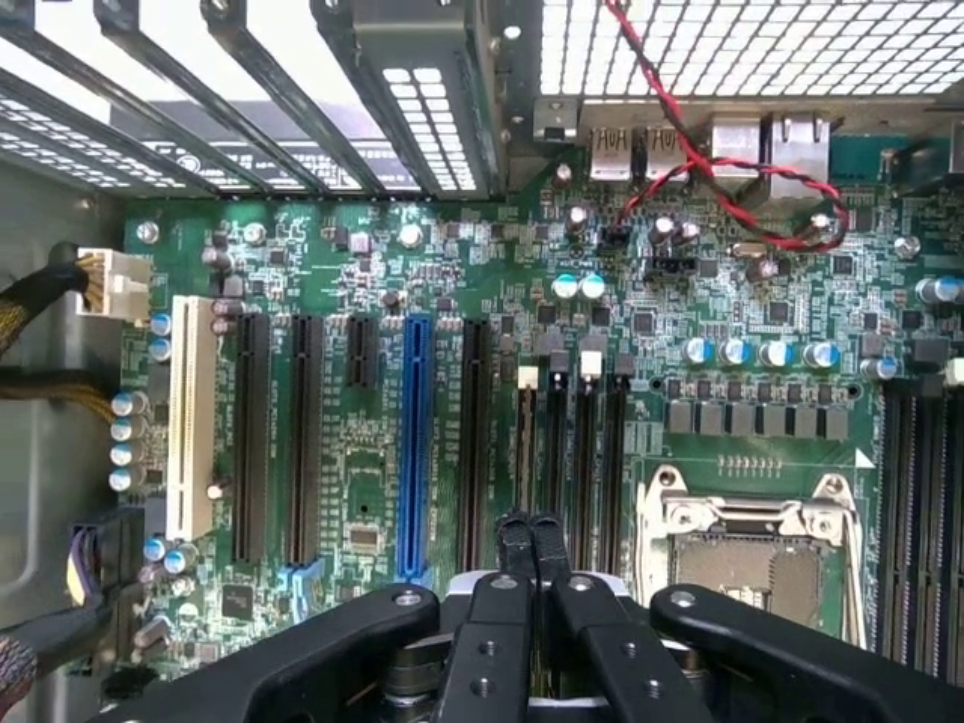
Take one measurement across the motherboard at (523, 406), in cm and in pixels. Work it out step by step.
Physical size ≈ 26.9 cm
Edges: (120, 423), (881, 392)
Size in the image = √((881 − 120)² + (423 − 392)²) = 762 px
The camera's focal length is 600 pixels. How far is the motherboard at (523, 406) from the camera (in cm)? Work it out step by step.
Depth = focal length × physical size ÷ size in the image = 600 × 26.9 ÷ 762 = 21.2 cm
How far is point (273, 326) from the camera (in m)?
0.218
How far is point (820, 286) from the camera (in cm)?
20.3
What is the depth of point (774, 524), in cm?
20.3
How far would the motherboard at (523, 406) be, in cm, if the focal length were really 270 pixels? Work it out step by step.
Depth = focal length × physical size ÷ size in the image = 270 × 26.9 ÷ 762 = 9.5 cm
